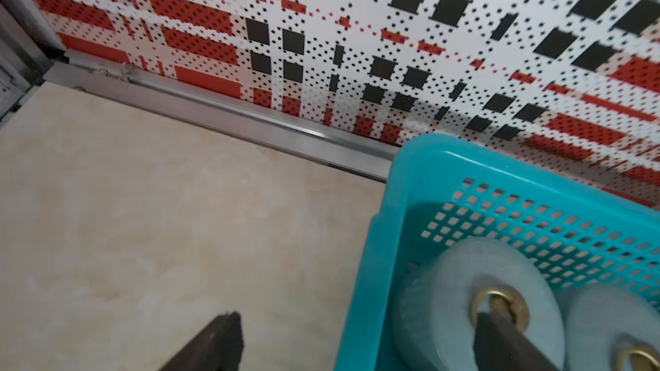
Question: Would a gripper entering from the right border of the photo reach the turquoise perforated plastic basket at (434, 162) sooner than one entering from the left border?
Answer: yes

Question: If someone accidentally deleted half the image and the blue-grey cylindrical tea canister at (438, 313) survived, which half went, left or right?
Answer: left

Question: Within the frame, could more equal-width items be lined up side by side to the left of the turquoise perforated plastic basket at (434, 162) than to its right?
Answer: yes

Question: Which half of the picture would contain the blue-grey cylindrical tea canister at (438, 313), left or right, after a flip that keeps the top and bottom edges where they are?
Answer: left

